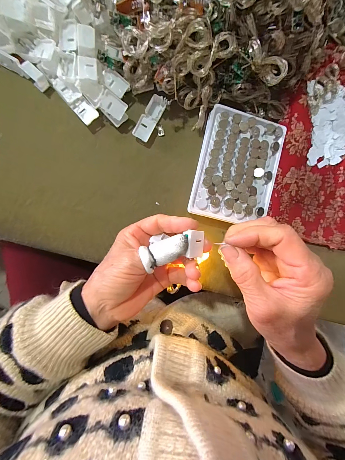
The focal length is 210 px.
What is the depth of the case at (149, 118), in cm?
25.9
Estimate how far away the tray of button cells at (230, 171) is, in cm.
26.1
